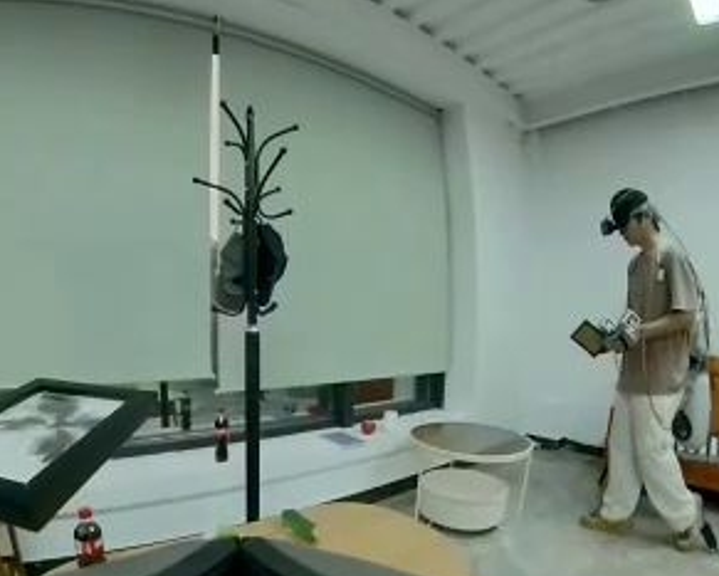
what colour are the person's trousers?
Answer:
white or off-white
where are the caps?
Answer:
The caps are hanging on the coat rack in front of the blinds.
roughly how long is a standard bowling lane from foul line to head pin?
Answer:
It's 60 feet, or about 18.3 metres.
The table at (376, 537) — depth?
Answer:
0.84 meters
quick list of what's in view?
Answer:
A coat rack with caps, window blinds, cola bottles, a black picture frame, tables and a person wearing headgear.
